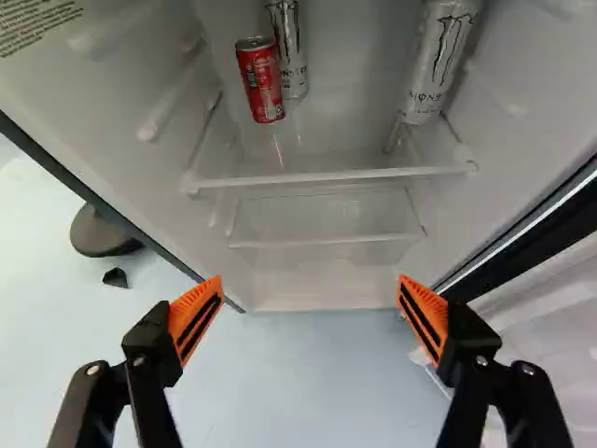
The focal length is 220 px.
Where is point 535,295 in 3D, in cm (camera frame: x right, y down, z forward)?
(21.0, 5.7, 20.0)

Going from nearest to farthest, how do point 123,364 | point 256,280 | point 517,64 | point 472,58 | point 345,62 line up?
point 123,364
point 517,64
point 472,58
point 345,62
point 256,280

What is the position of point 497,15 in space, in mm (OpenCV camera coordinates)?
(205, -236, 227)

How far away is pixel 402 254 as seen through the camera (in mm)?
543

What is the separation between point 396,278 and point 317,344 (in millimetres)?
265

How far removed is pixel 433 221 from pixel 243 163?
0.437m

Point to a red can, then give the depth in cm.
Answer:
(260,80), 31.2 cm

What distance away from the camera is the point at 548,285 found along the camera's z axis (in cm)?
19.6

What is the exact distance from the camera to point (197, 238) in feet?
1.116

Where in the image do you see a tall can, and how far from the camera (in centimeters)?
(293, 57), 35.1 centimeters

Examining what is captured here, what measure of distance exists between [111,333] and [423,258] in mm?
799

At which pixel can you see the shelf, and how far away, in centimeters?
(326, 175), 29.7 centimeters

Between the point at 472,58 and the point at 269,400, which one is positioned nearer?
the point at 472,58

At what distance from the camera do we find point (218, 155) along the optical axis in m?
0.416

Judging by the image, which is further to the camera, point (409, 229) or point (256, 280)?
point (256, 280)

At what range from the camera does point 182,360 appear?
0.128 meters

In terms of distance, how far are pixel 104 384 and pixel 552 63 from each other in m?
0.382

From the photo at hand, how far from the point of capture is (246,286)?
1.854 ft

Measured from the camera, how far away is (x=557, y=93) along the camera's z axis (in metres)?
0.180

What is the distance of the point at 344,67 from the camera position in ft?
1.362
